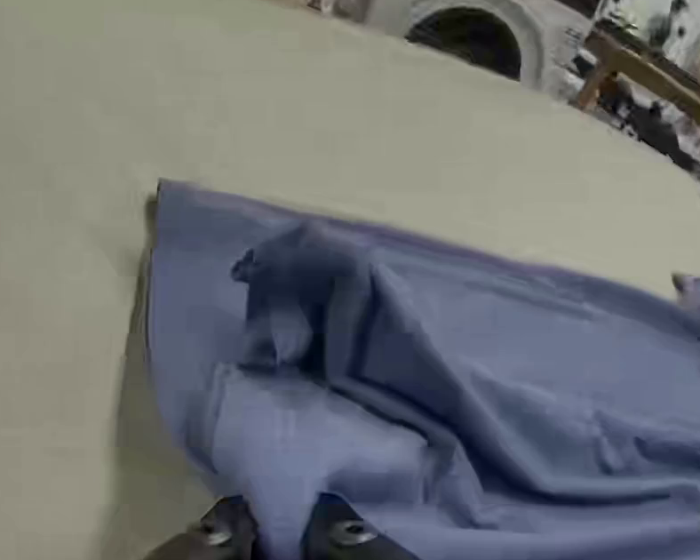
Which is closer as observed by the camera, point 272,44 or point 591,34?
point 272,44

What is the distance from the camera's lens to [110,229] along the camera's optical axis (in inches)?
9.35

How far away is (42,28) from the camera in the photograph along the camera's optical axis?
1.297 feet

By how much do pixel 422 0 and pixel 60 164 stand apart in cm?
111.0

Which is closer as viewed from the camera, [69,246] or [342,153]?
[69,246]

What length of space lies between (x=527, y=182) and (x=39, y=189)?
1.514ft

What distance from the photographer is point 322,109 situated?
0.457 meters

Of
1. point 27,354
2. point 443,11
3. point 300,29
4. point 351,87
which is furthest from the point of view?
point 443,11

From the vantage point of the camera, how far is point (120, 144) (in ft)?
0.965

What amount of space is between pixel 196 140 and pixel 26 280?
0.174 meters

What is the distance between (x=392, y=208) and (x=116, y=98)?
22.2cm

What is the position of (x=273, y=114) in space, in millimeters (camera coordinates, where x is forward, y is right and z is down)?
(408, -62, -140)

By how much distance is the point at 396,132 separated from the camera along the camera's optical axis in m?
0.480

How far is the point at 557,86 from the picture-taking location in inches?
51.25

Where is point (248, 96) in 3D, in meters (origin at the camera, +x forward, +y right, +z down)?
(0.421, -0.086, -0.163)

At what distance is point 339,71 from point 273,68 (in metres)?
0.104

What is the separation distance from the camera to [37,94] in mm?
303

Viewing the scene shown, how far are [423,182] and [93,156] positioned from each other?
0.848 ft

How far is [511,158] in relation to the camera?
56.2 centimetres

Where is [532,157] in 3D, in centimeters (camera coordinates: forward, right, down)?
(60.6, 23.3, -15.1)

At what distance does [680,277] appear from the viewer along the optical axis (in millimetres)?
519

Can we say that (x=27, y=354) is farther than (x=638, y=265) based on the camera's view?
No

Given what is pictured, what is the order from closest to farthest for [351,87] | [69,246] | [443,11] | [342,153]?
[69,246], [342,153], [351,87], [443,11]
